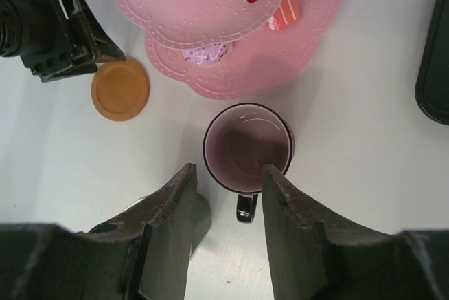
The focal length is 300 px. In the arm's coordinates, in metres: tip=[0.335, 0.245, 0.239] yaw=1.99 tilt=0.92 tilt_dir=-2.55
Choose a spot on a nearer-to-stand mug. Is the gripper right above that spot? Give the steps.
Nearer-to-stand mug: pixel (248, 146)
Spot straight below the gripper: (269, 149)
Error right in the picture ~ -0.027 m
Error up in the picture ~ 0.003 m
Picture right, in the arm's axes = (cos(yaw), sin(yaw)) = (cos(1.99), sin(1.99)) = (-0.407, 0.913)
Picture up, in the arm's axes = (-sin(yaw), cos(yaw)) = (-0.913, -0.407)
Move = error right * picture right + error up * picture up = -0.027 * (-0.407, 0.913) + 0.003 * (-0.913, -0.407) = (0.008, -0.026) m
New position = tip + move = (0.335, 0.245) + (0.008, -0.026) = (0.343, 0.219) m
Length of the move = sqrt(0.008**2 + (-0.026)**2) = 0.027 m
Lined up (within 0.02 m)? 0.027 >= 0.02, so no
